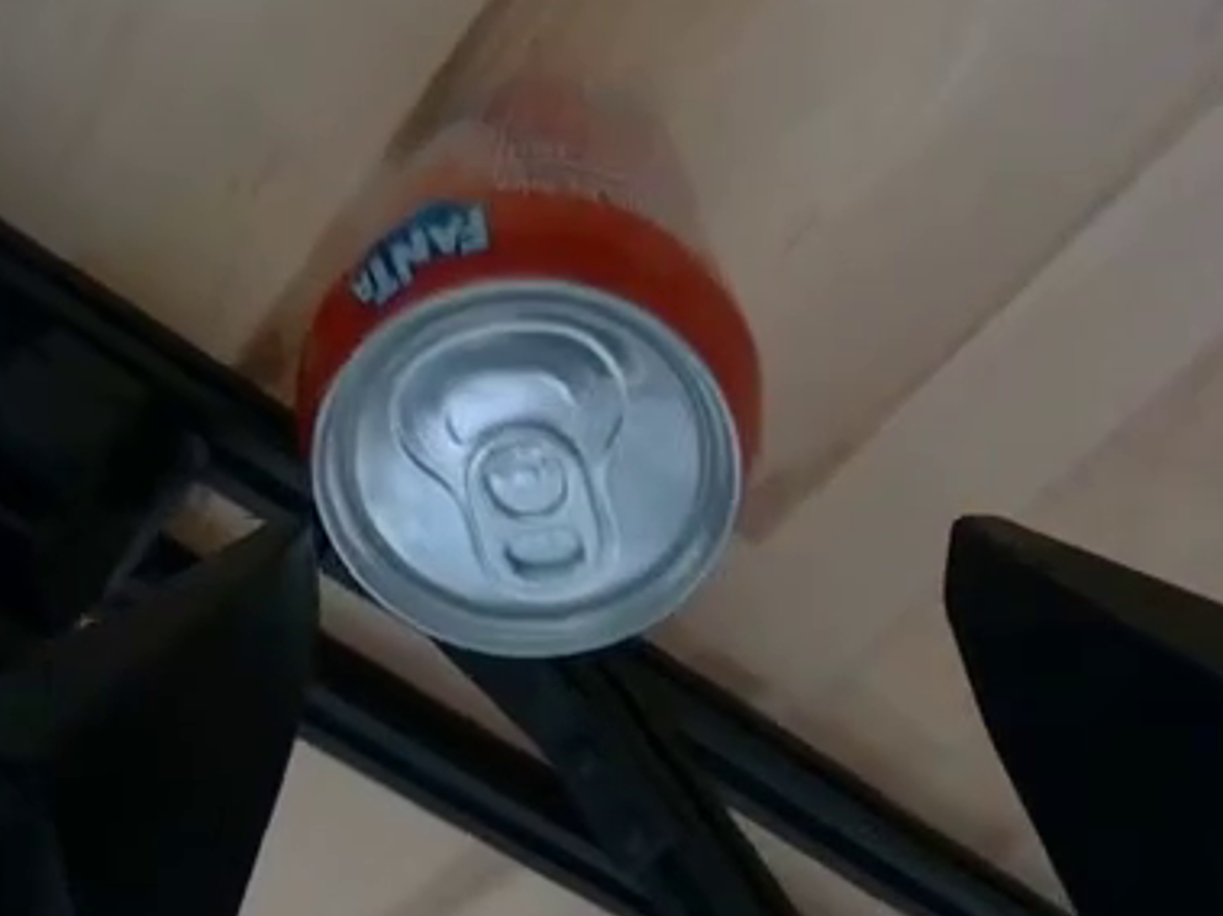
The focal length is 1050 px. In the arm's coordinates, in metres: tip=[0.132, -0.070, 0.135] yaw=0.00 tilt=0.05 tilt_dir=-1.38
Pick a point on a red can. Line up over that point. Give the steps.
Red can: pixel (530, 414)
Where the gripper would land: (607, 476)
Error right in the picture ≈ -0.010 m
Error up in the picture ≈ 0.008 m
Picture right, in the arm's axes = (cos(yaw), sin(yaw)) = (cos(0.00), sin(0.00)) = (1.000, 0.000)
Picture up, in the arm's axes = (-sin(yaw), cos(yaw)) = (0.000, 1.000)
Move = error right × picture right + error up × picture up = -0.010 × (1.000, 0.000) + 0.008 × (0.000, 1.000) = (-0.010, 0.008) m
New position = tip + move = (0.132, -0.070) + (-0.010, 0.008) = (0.122, -0.062) m
Length of the move = √((-0.010)² + 0.008²) = 0.013 m
Lined up already (within 0.02 m)? 0.013 < 0.02, so yes
